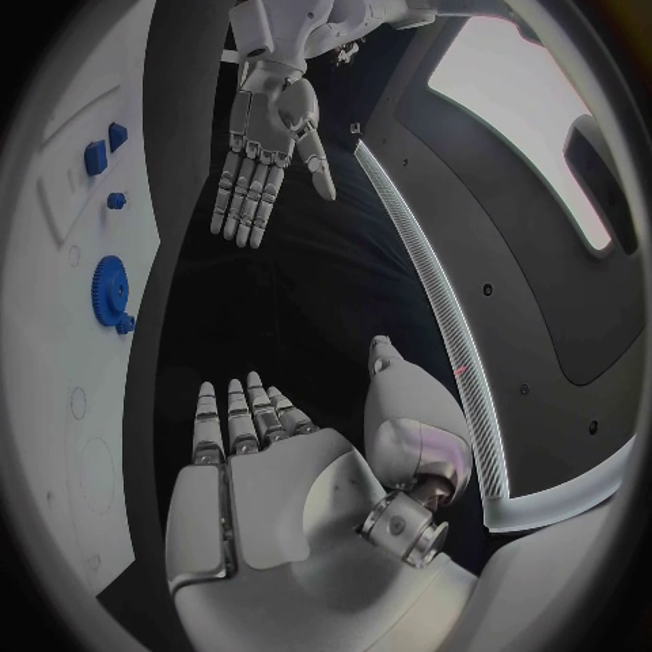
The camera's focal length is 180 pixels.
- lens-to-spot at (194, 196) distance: 16 inches
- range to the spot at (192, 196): 15 inches
